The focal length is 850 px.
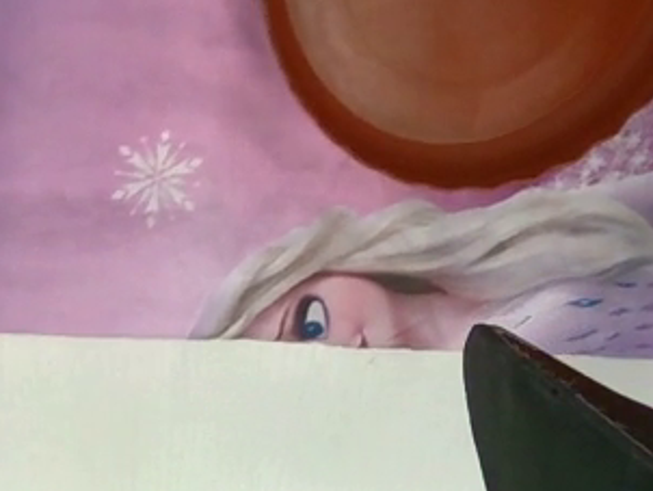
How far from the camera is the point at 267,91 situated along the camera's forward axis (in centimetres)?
30.9

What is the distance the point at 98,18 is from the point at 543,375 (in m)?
0.22

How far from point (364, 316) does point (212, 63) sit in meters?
0.12

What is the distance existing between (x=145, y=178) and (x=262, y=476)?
147 mm

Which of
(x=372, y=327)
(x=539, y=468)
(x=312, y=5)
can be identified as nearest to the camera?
(x=539, y=468)

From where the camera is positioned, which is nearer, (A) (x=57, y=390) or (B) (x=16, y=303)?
(B) (x=16, y=303)

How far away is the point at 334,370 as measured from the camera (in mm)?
363

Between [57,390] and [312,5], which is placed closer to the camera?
[312,5]

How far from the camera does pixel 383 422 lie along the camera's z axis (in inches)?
14.98

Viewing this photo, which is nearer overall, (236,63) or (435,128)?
(236,63)

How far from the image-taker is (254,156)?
0.32 metres

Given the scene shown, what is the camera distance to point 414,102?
0.33 meters

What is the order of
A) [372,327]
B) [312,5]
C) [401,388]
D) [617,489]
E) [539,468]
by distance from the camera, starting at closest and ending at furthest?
[617,489]
[539,468]
[312,5]
[372,327]
[401,388]

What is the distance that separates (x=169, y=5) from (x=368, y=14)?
7.2 centimetres

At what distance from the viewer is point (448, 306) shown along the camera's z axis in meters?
0.36

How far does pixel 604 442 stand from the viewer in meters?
0.10

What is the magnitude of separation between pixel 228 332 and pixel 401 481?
12.2cm

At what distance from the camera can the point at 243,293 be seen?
12.93 inches

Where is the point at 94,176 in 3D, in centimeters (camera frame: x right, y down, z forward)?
(-8.5, -2.5, 30.0)

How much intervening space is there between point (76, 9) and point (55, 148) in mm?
49

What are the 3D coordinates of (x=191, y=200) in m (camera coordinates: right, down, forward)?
(-0.051, -0.017, 0.314)

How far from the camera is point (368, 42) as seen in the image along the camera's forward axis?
0.31 meters

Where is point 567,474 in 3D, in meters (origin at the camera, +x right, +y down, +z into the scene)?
(0.029, 0.028, 0.109)
